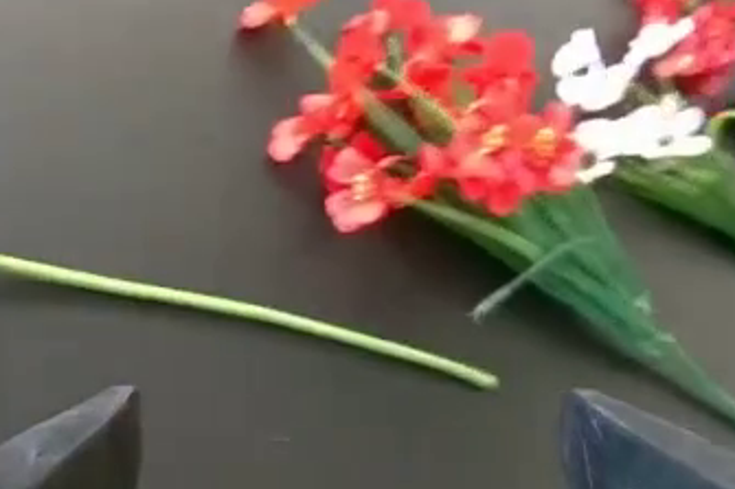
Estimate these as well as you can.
left/right shift for the stem at [18, 266]:
9.3 centimeters to the left
depth reading for the stem at [18, 266]:
21.3 centimeters
